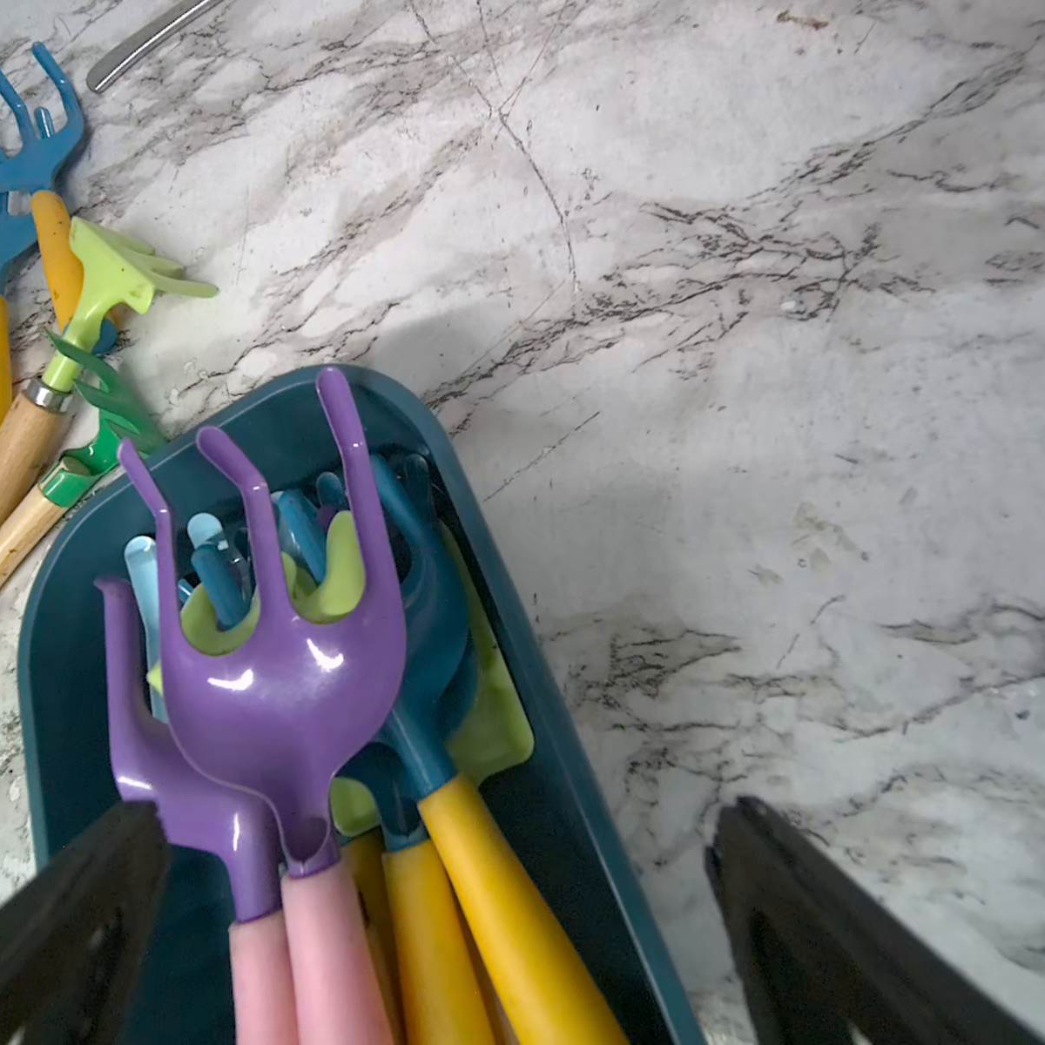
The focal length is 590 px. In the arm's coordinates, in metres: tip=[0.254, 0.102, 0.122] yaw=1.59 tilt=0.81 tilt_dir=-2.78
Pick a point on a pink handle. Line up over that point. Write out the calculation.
Pink handle: pixel (340, 1003)
Spot straight below the gripper: (549, 765)
Gap right in the image ≈ -0.041 m
Gap up in the image ≈ -0.044 m
Image right, in the arm's axes = (cos(yaw), sin(yaw)) = (cos(1.59), sin(1.59)) = (-0.019, 1.000)
Image up, in the arm's axes = (-sin(yaw), cos(yaw)) = (-1.000, -0.019)
Move = gap right * image right + gap up * image up = -0.041 * (-0.019, 1.000) + (-0.044) * (-1.000, -0.019) = (0.045, -0.040) m
New position = tip + move = (0.254, 0.102) + (0.045, -0.040) = (0.299, 0.062) m
Length of the move = sqrt(0.045^2 + (-0.040)^2) = 0.060 m
Lined up before moving (within 0.02 m)? 0.060 >= 0.02, so no
